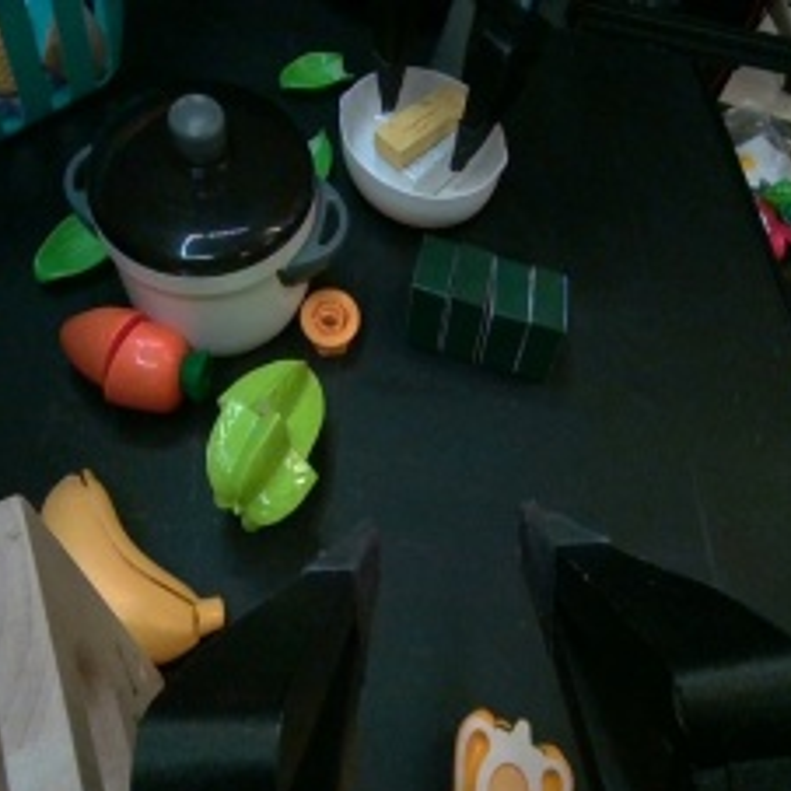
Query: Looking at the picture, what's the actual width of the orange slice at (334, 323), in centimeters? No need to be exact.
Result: 4 centimeters wide.
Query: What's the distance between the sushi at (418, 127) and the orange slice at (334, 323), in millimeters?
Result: That's roughly 139 millimeters.
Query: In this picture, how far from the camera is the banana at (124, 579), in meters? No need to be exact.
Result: Maybe 0.24 meters.
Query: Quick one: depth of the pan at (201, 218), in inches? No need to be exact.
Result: It's 11 inches away.
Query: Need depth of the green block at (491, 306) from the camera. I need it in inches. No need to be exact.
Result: The camera is 13 inches from the green block at (491, 306).
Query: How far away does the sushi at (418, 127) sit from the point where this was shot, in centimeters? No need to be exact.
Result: Looks like 40 centimeters.
